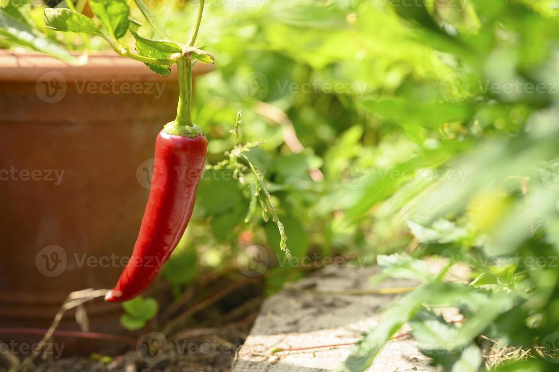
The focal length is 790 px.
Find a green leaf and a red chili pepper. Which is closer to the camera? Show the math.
Green leaf: at (383, 332), depth ≈ 38.0 cm
Red chili pepper: at (164, 210), depth ≈ 43.9 cm
Comparison: 38.0 < 43.9
Closer to the camera: green leaf
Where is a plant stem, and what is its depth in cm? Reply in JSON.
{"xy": [184, 92], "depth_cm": 41.4}
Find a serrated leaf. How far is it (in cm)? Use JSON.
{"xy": [401, 268], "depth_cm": 45.3}
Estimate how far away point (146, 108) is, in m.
0.551
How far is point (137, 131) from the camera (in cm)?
55.2
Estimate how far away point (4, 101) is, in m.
0.519
